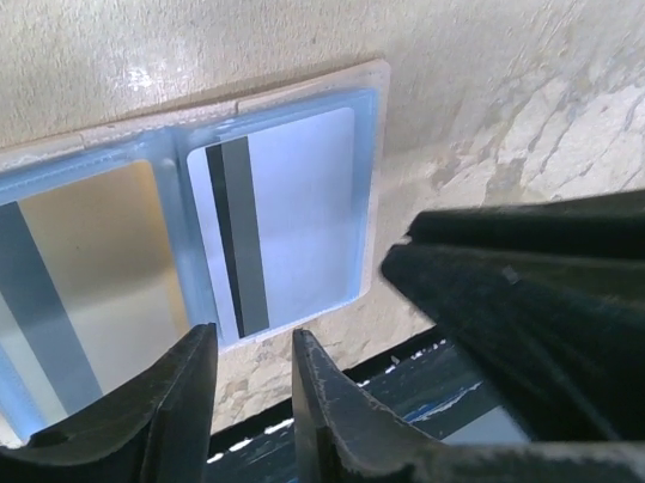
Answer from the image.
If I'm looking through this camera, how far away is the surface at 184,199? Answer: 159 mm
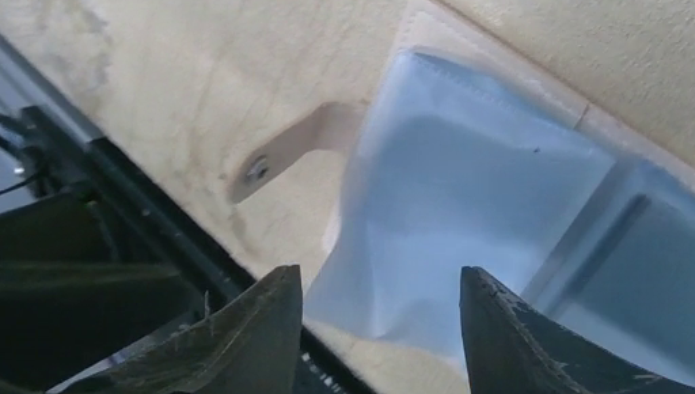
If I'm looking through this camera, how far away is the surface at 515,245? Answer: 160 mm
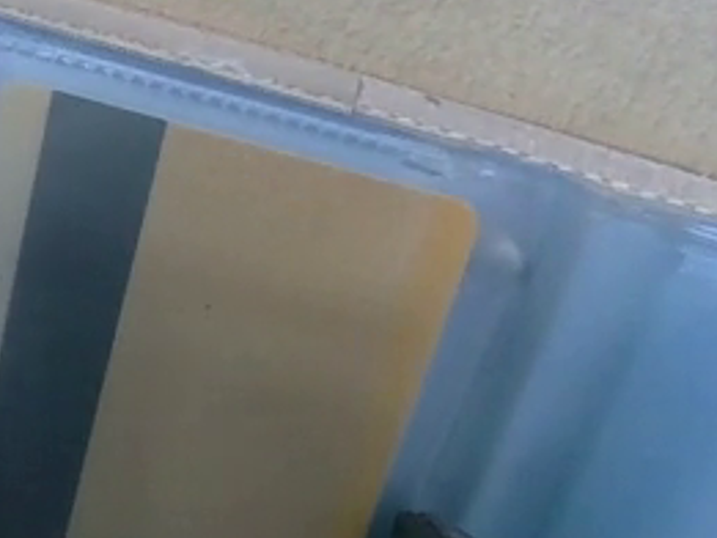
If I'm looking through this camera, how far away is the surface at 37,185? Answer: 141 mm
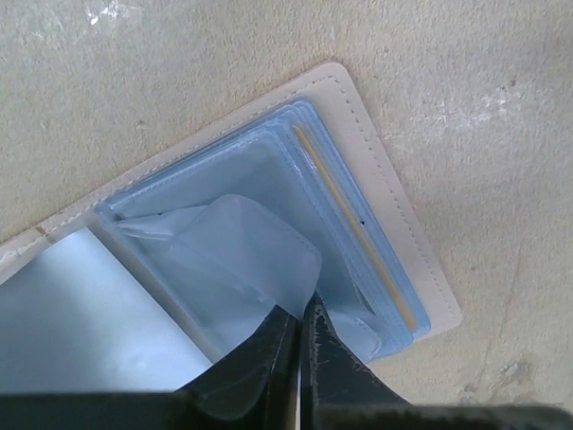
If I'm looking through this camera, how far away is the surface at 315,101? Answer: 128 mm
